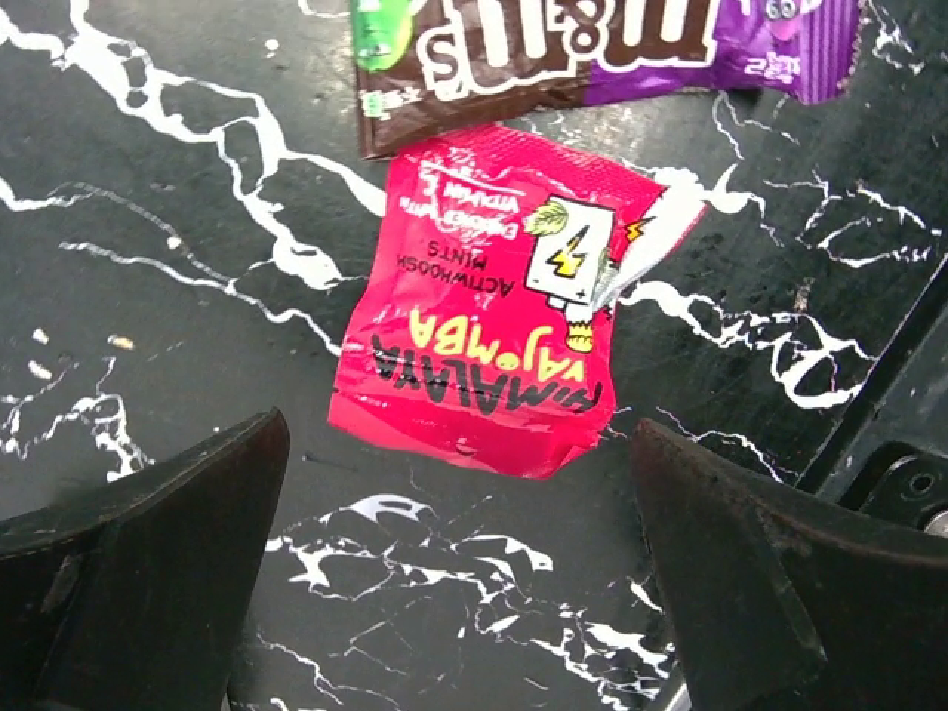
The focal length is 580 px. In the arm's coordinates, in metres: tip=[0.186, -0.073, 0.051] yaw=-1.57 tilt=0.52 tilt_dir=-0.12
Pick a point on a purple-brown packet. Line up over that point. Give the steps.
Purple-brown packet: at (442, 65)
Where the gripper would land: (451, 388)
Error right in the image ~ -0.002 m
Error up in the image ~ 0.086 m
Image right, in the arm's axes = (cos(yaw), sin(yaw)) = (cos(-1.57), sin(-1.57)) = (0.001, -1.000)
Image up, in the arm's axes = (-sin(yaw), cos(yaw)) = (1.000, 0.001)
Move = error right * image right + error up * image up = -0.002 * (0.001, -1.000) + 0.086 * (1.000, 0.001) = (0.086, 0.002) m
Goal = tip + move = (0.186, -0.073) + (0.086, 0.002) = (0.272, -0.071) m
Distance to move = sqrt(0.086**2 + 0.002**2) = 0.086 m
Lined up before moving (within 0.02 m)? 0.086 >= 0.02, so no
